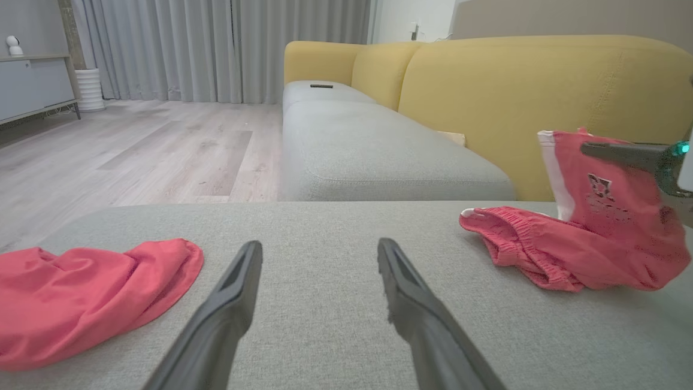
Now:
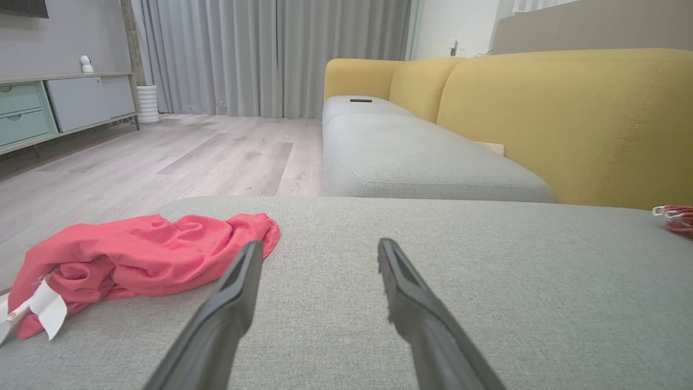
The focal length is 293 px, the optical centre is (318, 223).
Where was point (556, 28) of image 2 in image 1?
[515, 13]
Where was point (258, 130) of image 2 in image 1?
[214, 117]
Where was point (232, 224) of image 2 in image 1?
[135, 257]
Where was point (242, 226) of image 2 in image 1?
[147, 260]
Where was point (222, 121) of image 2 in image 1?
[175, 108]
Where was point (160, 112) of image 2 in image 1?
[105, 98]
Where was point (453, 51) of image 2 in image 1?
[413, 35]
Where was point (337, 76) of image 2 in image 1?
[297, 60]
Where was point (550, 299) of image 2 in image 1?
[524, 337]
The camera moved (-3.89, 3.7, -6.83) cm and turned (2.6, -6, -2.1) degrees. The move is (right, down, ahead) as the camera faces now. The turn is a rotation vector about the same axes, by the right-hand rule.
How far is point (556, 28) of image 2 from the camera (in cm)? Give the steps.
Match in image 1: (515, 13)
Lens distortion: too large to triangulate
Estimated depth ≈ 119.6 cm
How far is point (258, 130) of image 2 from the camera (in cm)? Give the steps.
Match in image 1: (214, 117)
Lens distortion: small
Corrected for the turn = (214, 117) rotated by (-2.6, 6, 2.1) degrees = (252, 132)
Disparity in x = 252 − 258 = -6 px, too small to triangulate
Estimated depth ≈ 300.2 cm
